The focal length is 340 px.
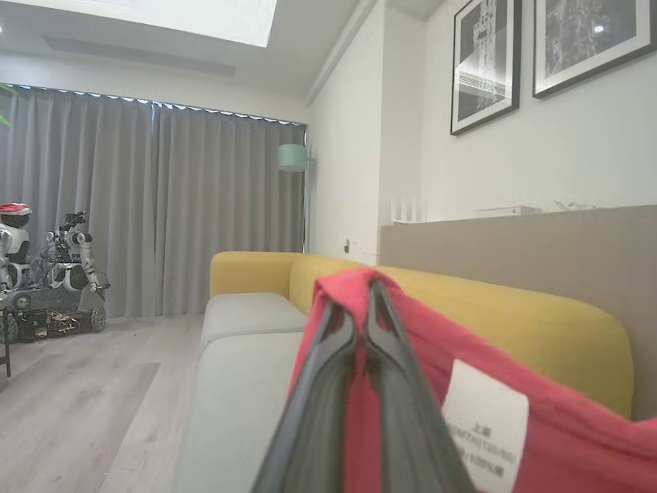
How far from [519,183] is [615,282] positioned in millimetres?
705

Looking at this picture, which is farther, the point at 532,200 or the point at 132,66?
the point at 132,66

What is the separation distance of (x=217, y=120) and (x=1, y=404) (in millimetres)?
2908

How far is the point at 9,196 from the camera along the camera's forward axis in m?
3.090

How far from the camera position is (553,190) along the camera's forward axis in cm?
114.8

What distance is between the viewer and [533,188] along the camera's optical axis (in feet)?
4.051

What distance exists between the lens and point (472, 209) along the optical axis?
155.9 cm

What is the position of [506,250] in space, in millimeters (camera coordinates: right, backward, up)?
(565, -1011, -11)

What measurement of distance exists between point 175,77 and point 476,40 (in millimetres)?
2960

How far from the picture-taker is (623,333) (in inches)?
24.52

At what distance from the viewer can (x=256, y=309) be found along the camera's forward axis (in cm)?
213.3

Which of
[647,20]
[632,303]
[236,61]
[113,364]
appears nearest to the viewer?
[632,303]

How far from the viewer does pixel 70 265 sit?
9.274 ft

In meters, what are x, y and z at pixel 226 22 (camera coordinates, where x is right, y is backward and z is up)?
(-0.747, -2.567, 1.661)

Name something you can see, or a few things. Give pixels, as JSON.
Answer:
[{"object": "label", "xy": [484, 428]}]

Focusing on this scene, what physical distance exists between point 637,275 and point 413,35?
1.896m

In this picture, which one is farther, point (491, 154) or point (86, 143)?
point (86, 143)

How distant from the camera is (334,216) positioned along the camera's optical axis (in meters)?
2.745
